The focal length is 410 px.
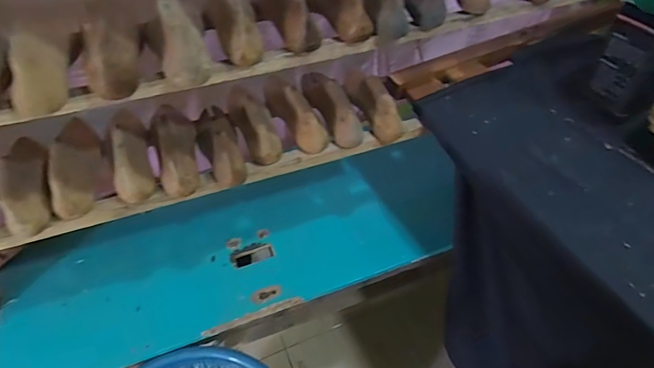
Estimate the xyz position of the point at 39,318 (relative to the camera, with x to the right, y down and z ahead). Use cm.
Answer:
(-55.8, 26.2, 79.0)

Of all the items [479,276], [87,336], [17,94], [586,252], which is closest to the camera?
[17,94]

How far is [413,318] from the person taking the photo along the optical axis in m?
1.342

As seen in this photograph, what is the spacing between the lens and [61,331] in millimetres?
775

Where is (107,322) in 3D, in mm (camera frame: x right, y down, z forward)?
(-425, 268, 790)

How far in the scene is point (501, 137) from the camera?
0.704 meters

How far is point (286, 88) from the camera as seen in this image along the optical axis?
2.460 ft

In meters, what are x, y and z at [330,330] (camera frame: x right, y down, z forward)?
(0.013, 0.502, 1.389)

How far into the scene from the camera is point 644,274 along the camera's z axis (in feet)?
1.715

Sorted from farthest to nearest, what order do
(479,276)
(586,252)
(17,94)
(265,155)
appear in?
(479,276) > (265,155) > (586,252) > (17,94)

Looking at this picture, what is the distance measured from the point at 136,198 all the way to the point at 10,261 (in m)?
0.436

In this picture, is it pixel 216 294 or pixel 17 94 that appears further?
pixel 216 294

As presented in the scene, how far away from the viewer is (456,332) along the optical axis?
1034mm

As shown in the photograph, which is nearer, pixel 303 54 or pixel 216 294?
pixel 303 54

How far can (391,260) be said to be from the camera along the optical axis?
0.871 meters

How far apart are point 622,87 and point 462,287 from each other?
20.93 inches

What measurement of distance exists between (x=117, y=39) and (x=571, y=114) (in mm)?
797

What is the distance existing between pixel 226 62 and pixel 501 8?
434 millimetres

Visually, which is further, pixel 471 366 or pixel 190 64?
pixel 471 366

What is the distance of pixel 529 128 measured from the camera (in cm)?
71.3

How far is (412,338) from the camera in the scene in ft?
4.394

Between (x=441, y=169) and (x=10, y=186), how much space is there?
81.8cm

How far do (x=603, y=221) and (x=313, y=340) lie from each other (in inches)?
39.94
